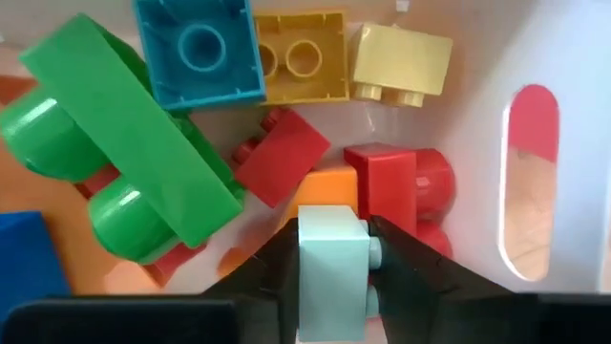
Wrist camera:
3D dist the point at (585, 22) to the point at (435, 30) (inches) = 2.0
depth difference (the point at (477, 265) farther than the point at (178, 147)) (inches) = 1.4
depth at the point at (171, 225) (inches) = 3.3
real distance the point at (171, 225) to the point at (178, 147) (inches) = 0.8
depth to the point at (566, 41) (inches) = 2.9
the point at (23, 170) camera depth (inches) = 4.2
